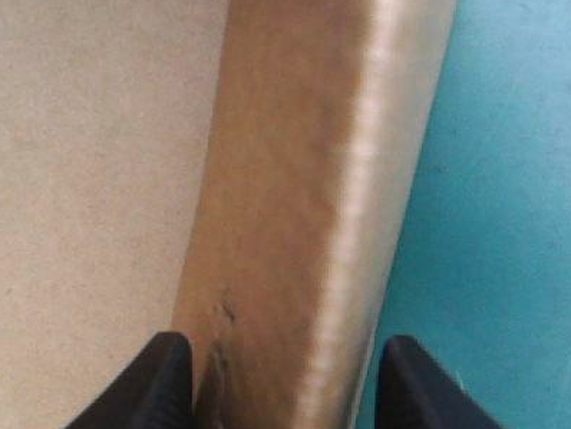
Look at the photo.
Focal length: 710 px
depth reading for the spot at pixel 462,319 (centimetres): 17.9
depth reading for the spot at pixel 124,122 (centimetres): 18.5
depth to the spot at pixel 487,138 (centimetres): 17.0
